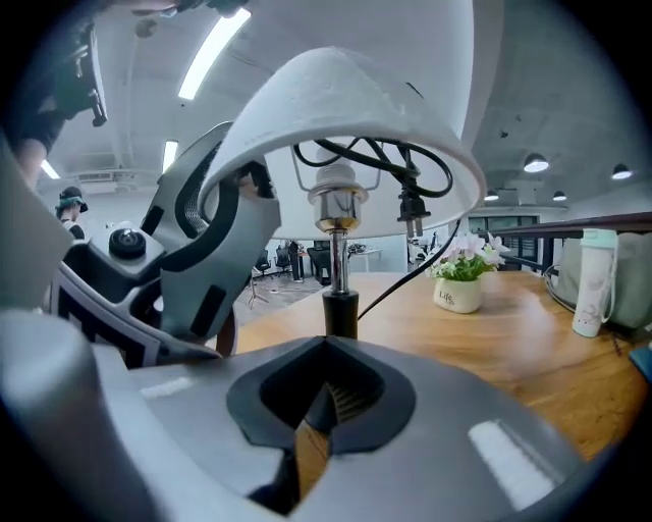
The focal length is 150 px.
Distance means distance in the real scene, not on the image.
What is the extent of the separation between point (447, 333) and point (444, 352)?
57 millimetres

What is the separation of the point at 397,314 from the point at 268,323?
0.327 meters

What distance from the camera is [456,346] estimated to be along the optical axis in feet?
0.641

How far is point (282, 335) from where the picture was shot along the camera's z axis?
0.313 metres

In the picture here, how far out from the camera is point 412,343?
0.238 metres

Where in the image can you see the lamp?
(336, 219)

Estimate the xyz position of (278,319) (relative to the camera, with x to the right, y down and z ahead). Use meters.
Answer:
(-0.129, 0.153, 0.386)

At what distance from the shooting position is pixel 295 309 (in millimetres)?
452

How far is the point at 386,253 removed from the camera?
3657 mm

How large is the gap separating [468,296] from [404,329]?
175 millimetres

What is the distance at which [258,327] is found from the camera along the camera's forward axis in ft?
1.129

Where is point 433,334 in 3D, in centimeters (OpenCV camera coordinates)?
(20.1, 13.9, 24.4)

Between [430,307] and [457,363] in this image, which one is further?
[430,307]

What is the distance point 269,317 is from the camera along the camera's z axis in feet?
1.306

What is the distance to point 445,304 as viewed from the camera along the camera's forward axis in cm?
32.1

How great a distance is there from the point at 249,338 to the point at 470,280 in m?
0.523
